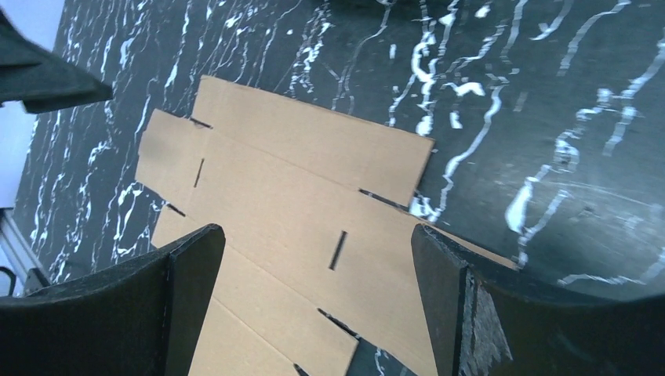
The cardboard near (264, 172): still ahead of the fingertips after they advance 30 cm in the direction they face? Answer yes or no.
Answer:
no
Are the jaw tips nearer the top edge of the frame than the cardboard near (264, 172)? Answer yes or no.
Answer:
No.
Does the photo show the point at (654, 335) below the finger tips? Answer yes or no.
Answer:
Yes.
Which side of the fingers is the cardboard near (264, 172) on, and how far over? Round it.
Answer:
Roughly 5 cm left for the cardboard near (264, 172).
